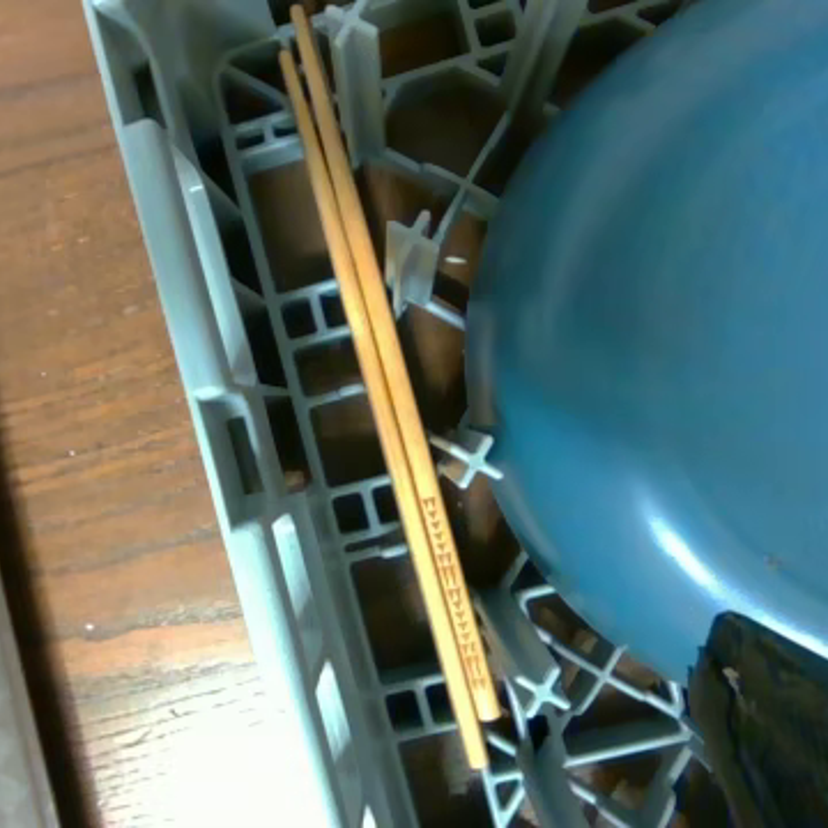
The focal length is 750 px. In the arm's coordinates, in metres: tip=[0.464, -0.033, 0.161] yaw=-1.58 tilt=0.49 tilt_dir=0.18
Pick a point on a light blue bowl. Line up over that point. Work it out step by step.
Light blue bowl: pixel (764, 307)
Where the gripper would land: (363, 542)
Offset right in the picture ≈ 0.087 m
Offset up in the picture ≈ 0.061 m
Picture right, in the arm's axes = (cos(yaw), sin(yaw)) = (cos(-1.58), sin(-1.58)) = (-0.009, -1.000)
Picture up, in the arm's axes = (-sin(yaw), cos(yaw)) = (1.000, -0.009)
Move = offset right × picture right + offset up × picture up = 0.087 × (-0.009, -1.000) + 0.061 × (1.000, -0.009) = (0.060, -0.088) m
Goal = tip + move = (0.464, -0.033) + (0.060, -0.088) = (0.524, -0.121) m
Length of the move = √(0.060² + (-0.088)²) = 0.107 m
Lined up already (within 0.02 m)? 0.107 ≥ 0.02, so no
